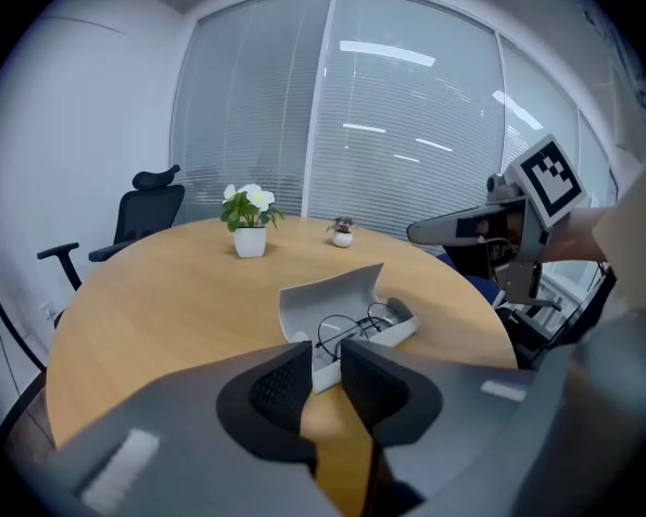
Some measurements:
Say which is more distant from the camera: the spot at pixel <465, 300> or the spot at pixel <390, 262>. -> the spot at pixel <390, 262>
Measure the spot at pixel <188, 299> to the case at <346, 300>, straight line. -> 23.8 centimeters
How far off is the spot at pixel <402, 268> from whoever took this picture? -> 39.5 centimeters
